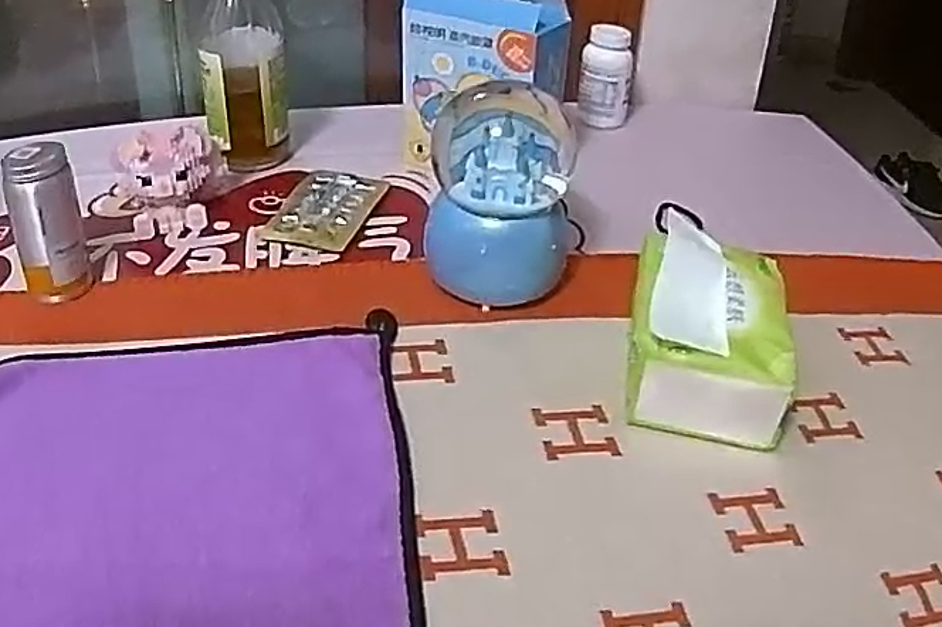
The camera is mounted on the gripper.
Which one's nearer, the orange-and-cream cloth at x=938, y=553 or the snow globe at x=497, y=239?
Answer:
orange-and-cream cloth
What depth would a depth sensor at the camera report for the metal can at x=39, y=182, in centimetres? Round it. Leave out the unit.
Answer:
55
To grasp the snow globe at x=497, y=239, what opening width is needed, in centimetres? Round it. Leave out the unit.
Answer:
9
